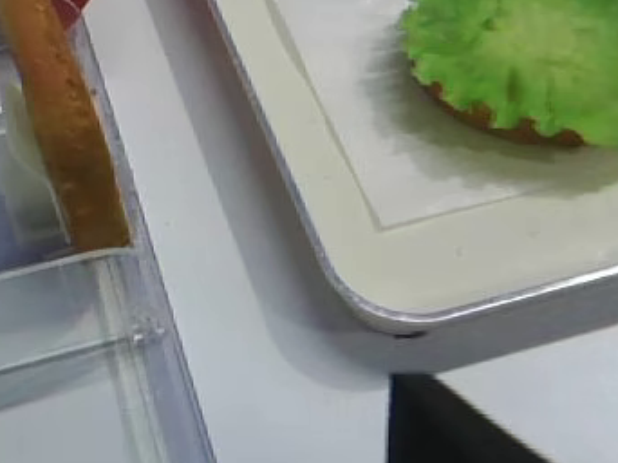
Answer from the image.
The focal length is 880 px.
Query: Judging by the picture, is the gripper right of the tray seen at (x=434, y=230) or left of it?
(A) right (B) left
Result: B
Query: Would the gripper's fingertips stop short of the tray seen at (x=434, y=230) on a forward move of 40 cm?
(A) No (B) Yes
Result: A
